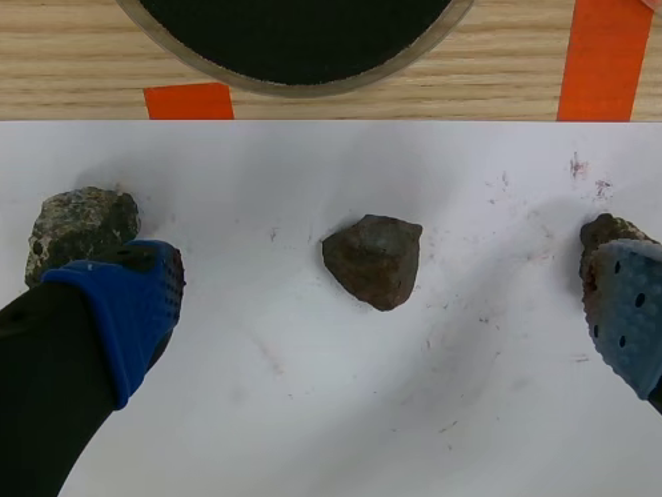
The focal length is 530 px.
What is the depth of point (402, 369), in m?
0.16
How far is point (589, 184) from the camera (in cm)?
14.2
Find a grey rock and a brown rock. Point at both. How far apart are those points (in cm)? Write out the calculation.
Grey rock: pixel (80, 224), depth ≈ 11.8 cm
Brown rock: pixel (372, 260), depth ≈ 12.6 cm
Difference across the image ≈ 6.7 cm
Depth difference = 12.6 − 11.8 = 0.8 cm
Straight-line distance = √(difference across the image² + depth difference²) = √(6.7² + 0.8²) = 6.7 cm
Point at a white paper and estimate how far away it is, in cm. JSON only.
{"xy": [349, 471], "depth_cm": 17.9}
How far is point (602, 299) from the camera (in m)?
0.10
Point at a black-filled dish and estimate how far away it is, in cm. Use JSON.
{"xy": [297, 4], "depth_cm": 11.6}
